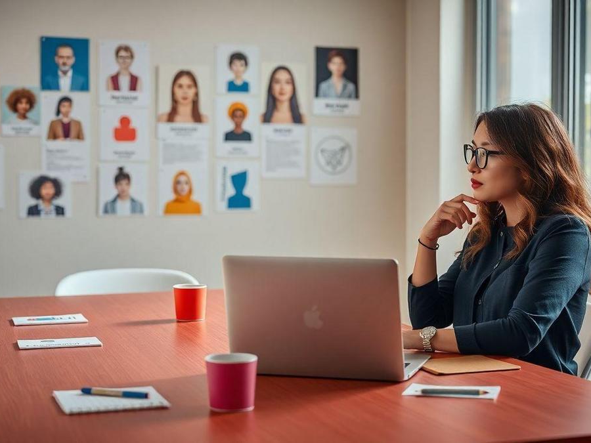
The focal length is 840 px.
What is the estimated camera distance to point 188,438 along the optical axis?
1.19 m

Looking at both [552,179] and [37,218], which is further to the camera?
[37,218]

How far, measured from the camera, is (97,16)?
165 inches

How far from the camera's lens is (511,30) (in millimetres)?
4078

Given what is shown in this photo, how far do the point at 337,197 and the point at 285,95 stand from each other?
2.06 ft

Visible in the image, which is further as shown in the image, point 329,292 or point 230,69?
point 230,69

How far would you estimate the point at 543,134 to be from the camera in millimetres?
2122

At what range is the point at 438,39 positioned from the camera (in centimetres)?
432

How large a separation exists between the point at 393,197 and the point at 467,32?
978 mm

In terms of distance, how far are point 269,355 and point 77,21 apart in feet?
9.95

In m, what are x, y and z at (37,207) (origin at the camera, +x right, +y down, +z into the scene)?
(-1.27, -0.07, 4.14)

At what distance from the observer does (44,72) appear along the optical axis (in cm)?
411

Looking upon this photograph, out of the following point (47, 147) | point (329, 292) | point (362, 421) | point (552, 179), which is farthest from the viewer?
point (47, 147)

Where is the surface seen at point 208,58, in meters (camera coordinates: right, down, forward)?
(-0.45, -0.85, 4.36)

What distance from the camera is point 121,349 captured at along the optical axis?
188 cm

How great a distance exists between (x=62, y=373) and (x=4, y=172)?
8.86 feet

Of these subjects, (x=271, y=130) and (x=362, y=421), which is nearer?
(x=362, y=421)

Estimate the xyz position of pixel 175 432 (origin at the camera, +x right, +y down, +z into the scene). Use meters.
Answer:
(-0.17, 0.30, 1.22)

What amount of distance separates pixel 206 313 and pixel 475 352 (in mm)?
911

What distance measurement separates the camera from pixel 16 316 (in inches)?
93.7

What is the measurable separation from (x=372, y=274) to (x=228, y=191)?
2957mm

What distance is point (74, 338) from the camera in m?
2.02

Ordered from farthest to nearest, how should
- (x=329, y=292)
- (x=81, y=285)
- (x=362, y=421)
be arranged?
1. (x=81, y=285)
2. (x=329, y=292)
3. (x=362, y=421)
